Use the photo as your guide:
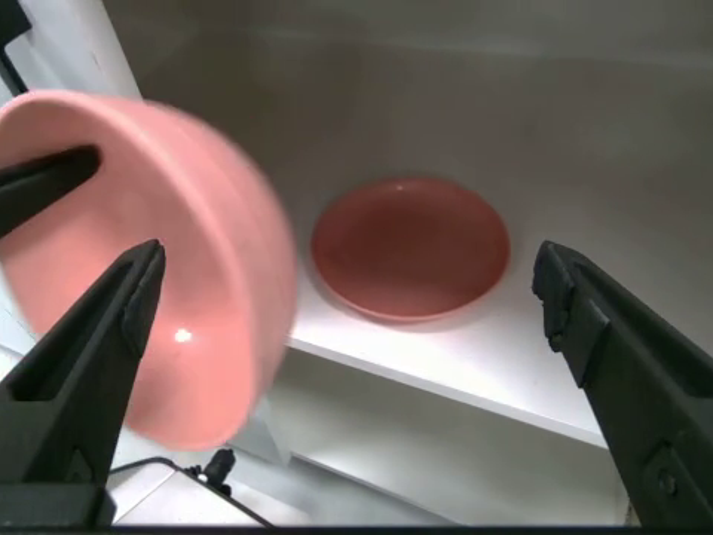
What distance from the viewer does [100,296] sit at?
95mm

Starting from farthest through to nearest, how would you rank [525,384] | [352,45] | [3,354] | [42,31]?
[3,354] > [352,45] > [525,384] > [42,31]

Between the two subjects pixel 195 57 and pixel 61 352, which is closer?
pixel 61 352

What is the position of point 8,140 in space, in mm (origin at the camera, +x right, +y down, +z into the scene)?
(-139, -51, 180)

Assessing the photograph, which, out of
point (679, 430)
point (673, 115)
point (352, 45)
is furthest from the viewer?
point (352, 45)

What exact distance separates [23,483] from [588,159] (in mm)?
493

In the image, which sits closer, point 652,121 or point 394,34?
point 652,121

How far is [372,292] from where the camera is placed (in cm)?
38.3

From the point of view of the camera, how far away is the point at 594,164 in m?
0.456

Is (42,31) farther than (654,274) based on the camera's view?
No

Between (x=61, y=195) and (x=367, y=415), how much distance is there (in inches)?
19.66

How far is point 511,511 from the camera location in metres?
0.542

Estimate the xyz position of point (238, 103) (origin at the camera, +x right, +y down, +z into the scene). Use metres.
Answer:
(-0.150, -0.205, 0.595)

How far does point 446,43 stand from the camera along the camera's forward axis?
620mm

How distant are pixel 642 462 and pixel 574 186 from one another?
1.311ft

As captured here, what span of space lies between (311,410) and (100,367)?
0.577m

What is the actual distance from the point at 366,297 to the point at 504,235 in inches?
4.78

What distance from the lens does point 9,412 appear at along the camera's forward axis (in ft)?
0.221

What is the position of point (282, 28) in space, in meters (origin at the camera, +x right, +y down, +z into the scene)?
(-0.107, -0.340, 0.681)

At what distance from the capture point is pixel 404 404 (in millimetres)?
620

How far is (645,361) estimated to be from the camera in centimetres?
8.5

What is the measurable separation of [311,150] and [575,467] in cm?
45.7

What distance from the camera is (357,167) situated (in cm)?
49.8
